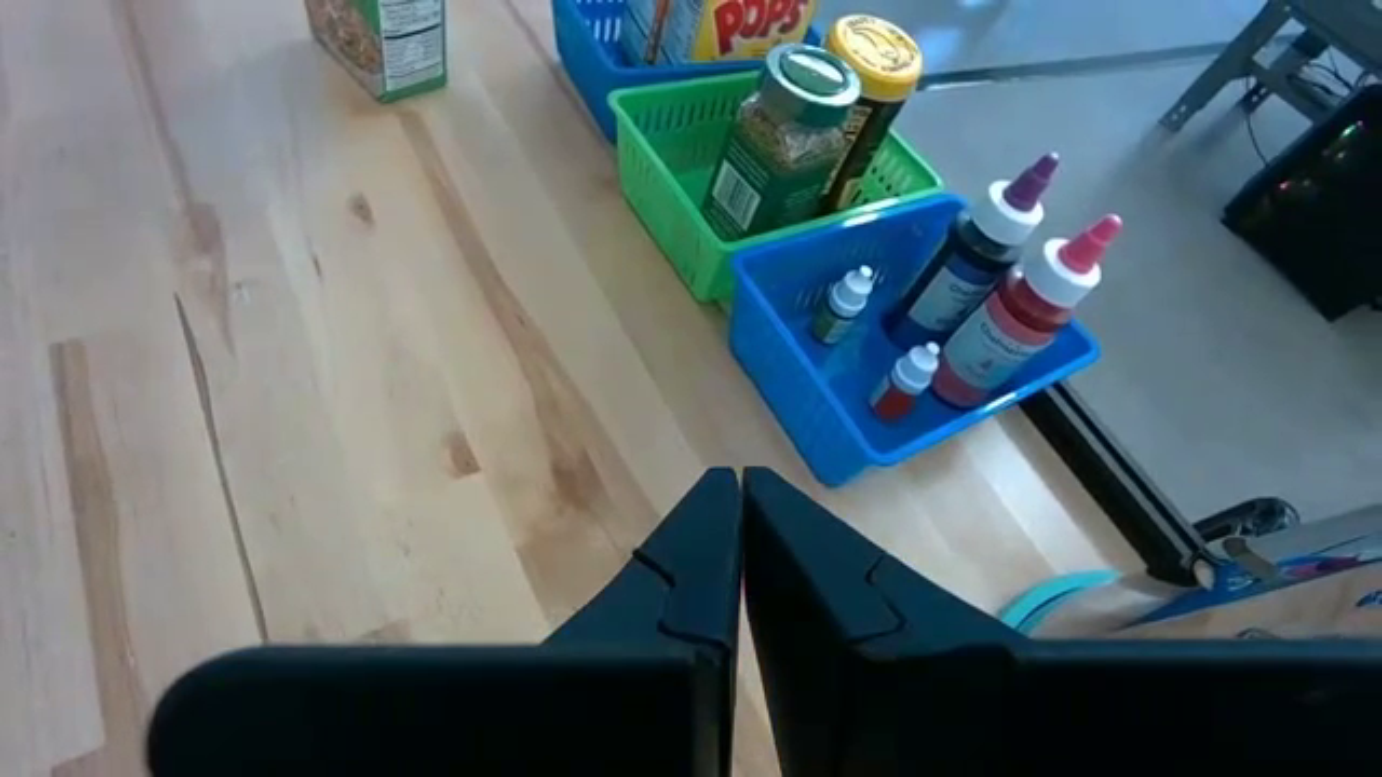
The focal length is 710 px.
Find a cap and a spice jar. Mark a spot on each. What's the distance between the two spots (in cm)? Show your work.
Cap: at (914, 370), depth: about 32.1 cm
Spice jar: at (784, 150), depth: about 31.3 cm
Offset in the image plane: about 11.5 cm
Depth offset = 32.1 - 31.3 = 0.8 cm
Distance = sqrt(offset in the image plane^2 + depth offset^2) = sqrt(11.5^2 + 0.8^2) = 11.5 cm
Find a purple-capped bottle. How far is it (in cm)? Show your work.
Location: (990, 229)
Edge pixels: (910, 345), (1047, 154)
Size in pixels = sqrt((1047 - 910)^2 + (345 - 154)^2) = 235 px
True size: about 11.2 cm
Depth = focal length * true size / size in pixels = 710 * 11.2 / 235 = 33.8 cm
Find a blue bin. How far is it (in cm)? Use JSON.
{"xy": [813, 378], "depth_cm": 28.5}
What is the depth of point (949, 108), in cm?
220.7
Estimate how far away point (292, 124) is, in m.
0.362
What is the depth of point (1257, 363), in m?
1.889
